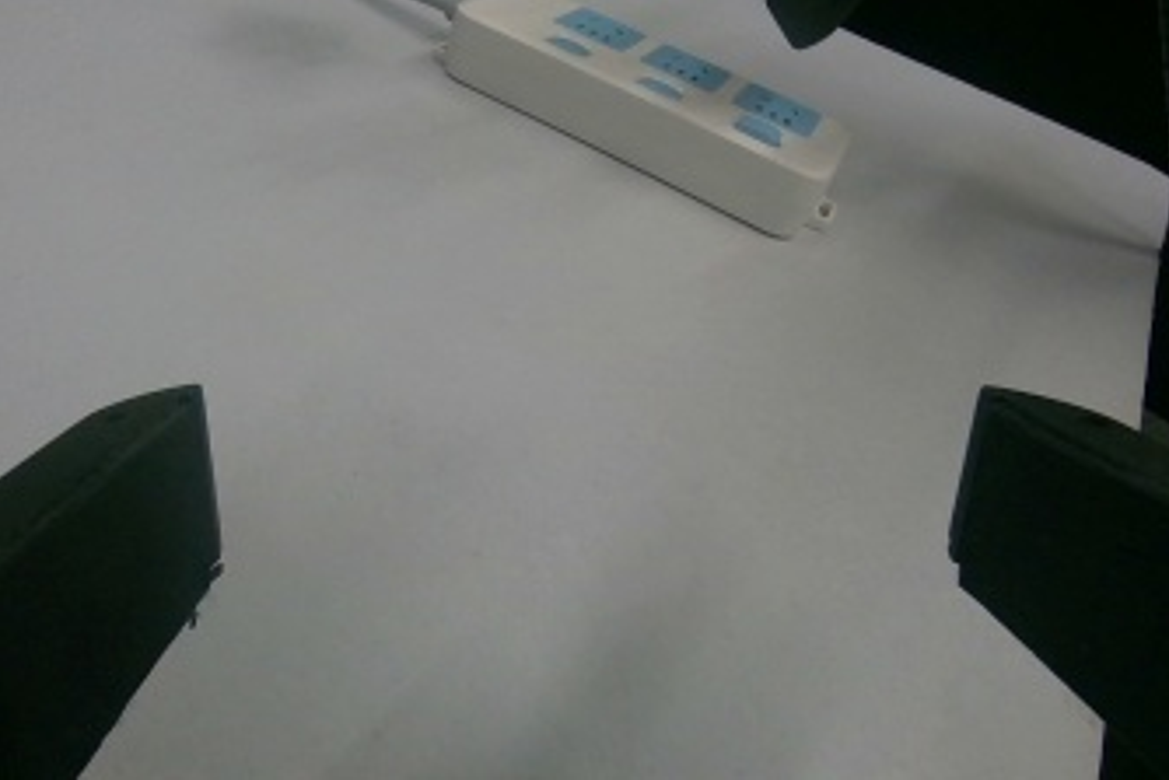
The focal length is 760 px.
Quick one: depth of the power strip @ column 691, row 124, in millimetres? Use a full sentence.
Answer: The distance from the camera to the power strip @ column 691, row 124 is 287 mm.
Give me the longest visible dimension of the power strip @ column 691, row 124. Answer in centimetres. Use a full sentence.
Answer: Judging from the image, the power strip @ column 691, row 124 is about 16.4 cm long.
